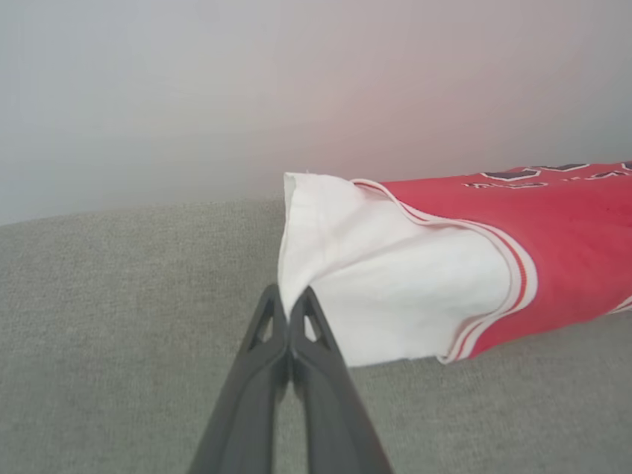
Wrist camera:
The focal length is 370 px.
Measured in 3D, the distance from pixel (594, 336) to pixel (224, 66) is 31.7 cm.
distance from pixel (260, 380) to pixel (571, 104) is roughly 45.0 cm
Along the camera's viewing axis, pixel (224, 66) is 29.3 cm out.
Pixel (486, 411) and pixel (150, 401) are 17.1 cm apart.
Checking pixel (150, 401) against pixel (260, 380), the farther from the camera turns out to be pixel (150, 401).
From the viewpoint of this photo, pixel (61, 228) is 24.1 cm away.
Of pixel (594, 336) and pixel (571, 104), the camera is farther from pixel (571, 104).
